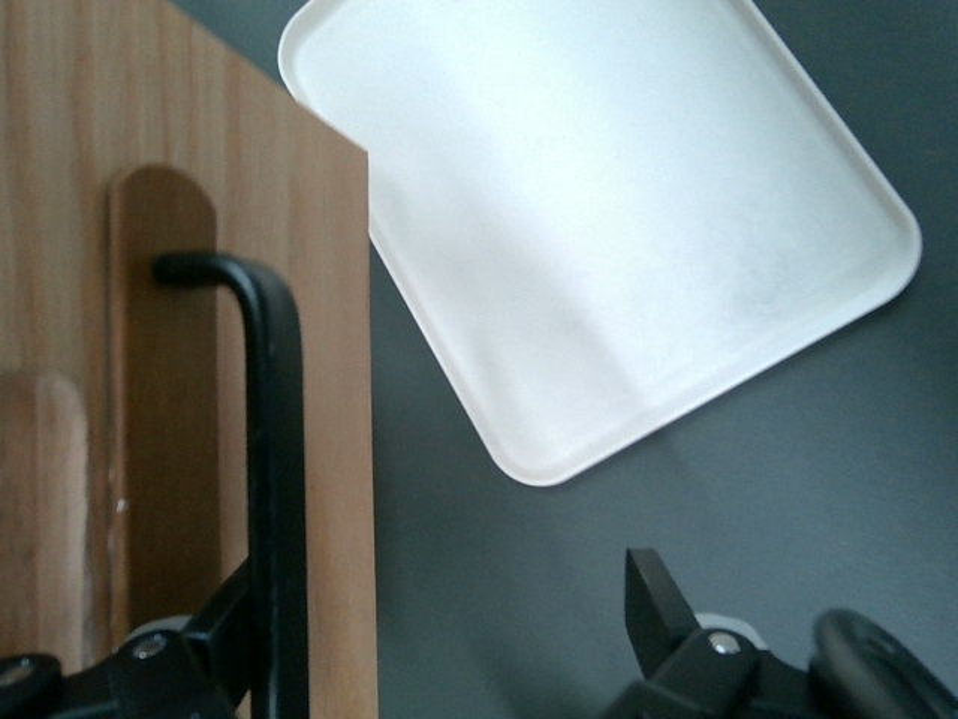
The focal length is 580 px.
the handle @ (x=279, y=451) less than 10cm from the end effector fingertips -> yes
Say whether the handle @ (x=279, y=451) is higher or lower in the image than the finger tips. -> higher
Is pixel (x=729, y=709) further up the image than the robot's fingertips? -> no
